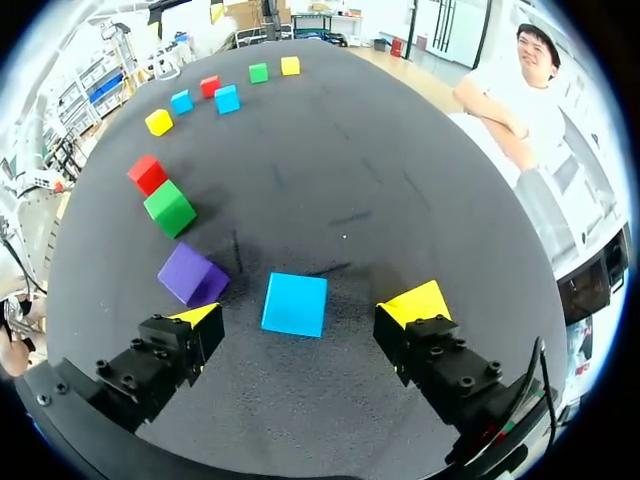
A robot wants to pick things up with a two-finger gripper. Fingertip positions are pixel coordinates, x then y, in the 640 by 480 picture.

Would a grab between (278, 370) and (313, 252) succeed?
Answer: Yes

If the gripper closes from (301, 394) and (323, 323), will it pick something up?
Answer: No

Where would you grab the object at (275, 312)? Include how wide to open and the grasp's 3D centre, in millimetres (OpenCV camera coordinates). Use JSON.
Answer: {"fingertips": [[255, 303], [341, 315]], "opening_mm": 52, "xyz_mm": [-5, 46, 119]}

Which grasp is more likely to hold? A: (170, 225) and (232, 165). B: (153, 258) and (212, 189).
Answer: B

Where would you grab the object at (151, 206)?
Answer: [[140, 234], [215, 194]]

